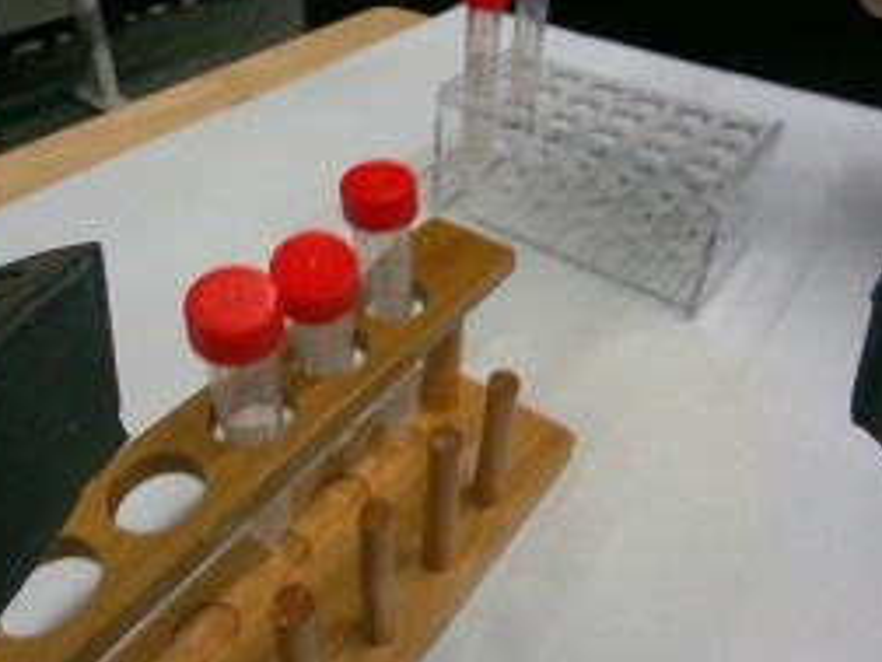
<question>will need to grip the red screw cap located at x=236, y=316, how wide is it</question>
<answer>Roughly 2.0cm</answer>
